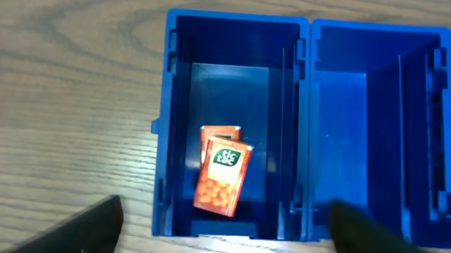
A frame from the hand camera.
My camera shows the tray near (239, 16); should I move up or down in this frame to point straight at it?
up

Compute the lateral displacement of the tray near (239, 16) from the center of the fingertips.
right by 0.6 centimetres

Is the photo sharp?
No, it looks somewhat soft and blurry, especially the dark shapes at the bottom.

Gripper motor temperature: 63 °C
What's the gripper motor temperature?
63 °C

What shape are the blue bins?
They are rectangular with open tops.

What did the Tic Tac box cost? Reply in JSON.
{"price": null, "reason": "can't tell the price from the photo"}

